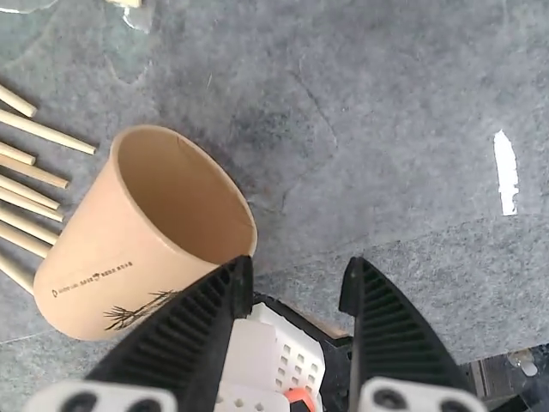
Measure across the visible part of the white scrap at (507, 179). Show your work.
Actual size: about 4.8 cm
Edges: (502, 130), (512, 215)
Size in the image = sqrt((512 - 502)^2 + (215 - 130)^2) = 86 px
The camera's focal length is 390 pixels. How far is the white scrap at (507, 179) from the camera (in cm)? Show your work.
Distance = focal length * actual size / size in the image = 390 * 4.8 / 86 = 21.8 cm
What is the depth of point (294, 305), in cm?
23.5
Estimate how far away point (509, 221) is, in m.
0.215
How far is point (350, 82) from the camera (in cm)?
18.8
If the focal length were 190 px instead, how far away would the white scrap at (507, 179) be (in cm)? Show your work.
Distance = focal length * actual size / size in the image = 190 * 4.8 / 86 = 10.6 cm
